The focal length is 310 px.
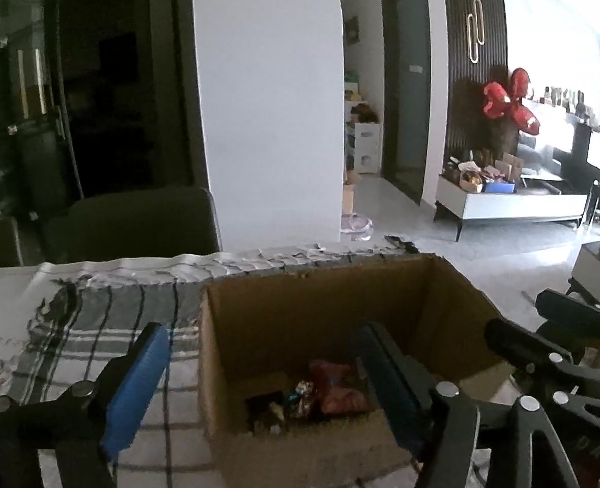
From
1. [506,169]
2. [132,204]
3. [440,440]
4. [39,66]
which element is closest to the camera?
[440,440]

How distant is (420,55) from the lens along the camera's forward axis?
7.516 ft

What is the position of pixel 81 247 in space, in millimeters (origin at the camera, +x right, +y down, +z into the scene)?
(-488, 7, 579)

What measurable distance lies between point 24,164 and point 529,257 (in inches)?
132.73

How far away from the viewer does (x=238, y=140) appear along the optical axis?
121.3 cm

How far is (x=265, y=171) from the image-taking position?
4.256ft

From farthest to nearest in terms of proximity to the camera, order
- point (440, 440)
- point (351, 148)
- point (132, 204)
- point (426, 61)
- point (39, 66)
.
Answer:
1. point (351, 148)
2. point (426, 61)
3. point (39, 66)
4. point (132, 204)
5. point (440, 440)

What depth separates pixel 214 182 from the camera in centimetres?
127.6

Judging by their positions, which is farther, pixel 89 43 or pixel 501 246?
pixel 501 246

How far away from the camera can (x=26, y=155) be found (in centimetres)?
110.8

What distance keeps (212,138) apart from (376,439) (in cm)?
122.4

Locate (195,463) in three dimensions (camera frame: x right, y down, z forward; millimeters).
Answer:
(-95, 215, 238)

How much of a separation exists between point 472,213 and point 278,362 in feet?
7.085

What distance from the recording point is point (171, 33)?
40.72 inches

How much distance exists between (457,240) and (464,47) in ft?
4.873

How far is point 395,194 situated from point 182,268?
2714mm

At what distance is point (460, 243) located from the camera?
6.928 ft

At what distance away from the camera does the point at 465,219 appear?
2046 mm

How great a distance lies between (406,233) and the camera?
2236 millimetres

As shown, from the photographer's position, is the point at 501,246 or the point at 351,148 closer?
the point at 501,246

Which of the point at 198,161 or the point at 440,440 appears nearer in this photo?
the point at 440,440

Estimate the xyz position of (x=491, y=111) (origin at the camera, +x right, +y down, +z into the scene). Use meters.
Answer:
(1.530, -1.013, 1.959)

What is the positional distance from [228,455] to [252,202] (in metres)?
1.259
